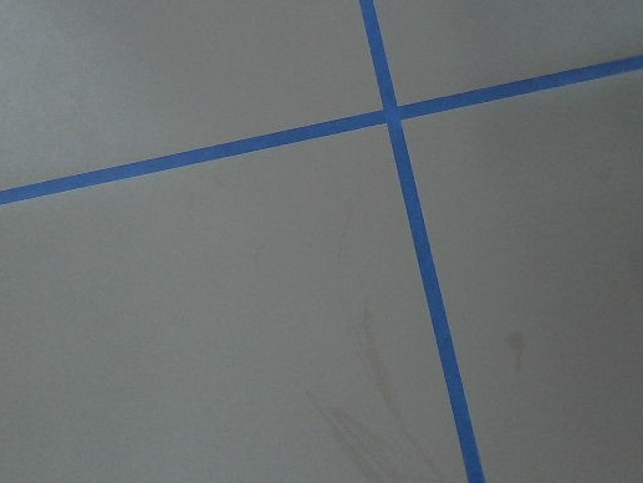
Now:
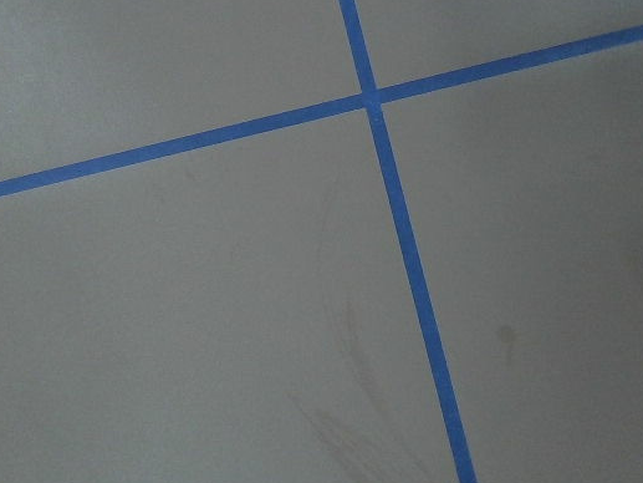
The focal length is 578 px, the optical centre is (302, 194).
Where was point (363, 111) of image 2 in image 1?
[384, 126]
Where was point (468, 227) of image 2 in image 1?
[481, 238]
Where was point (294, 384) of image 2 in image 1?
[312, 383]
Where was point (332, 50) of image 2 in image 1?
[357, 69]
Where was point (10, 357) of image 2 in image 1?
[42, 349]
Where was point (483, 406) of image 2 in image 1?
[492, 410]
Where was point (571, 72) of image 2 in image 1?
[582, 96]
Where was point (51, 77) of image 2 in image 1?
[92, 86]
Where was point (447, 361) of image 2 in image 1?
[459, 366]
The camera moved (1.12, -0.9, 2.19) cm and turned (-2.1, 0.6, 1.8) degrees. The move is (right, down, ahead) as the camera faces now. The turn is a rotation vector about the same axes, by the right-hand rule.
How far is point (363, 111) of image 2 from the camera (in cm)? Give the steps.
Match in image 1: (384, 126)
Lens distortion: small
Without the rotation = (384, 126) rotated by (2.1, -0.6, -1.8) degrees = (376, 102)
Parallax in x = 376 - 363 = 13 px
Pixels from centre = 376 - 302 = 74 px
Depth = (focal length * move right - pixels from centre * move ahead) / parallax = (578 * 1.12 - 74 * 2.19) / 13 = (647.36 - 162.06) / 13 = 485.3 / 13 = 37.3 cm
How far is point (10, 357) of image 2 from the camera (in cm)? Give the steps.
Match in image 1: (42, 349)
Lens distortion: small
Without the rotation = (42, 349) rotated by (2.1, -0.6, -1.8) degrees = (42, 335)
Parallax in x = 42 - 10 = 32 px
Pixels from centre = 42 - 302 = -260 px
Depth = (focal length * move right - pixels from centre * move ahead) / parallax = (578 * 1.12 - (-260) * 2.19) / 32 = (647.36 - (-569.4)) / 32 = 1216.76 / 32 = 38.0 cm
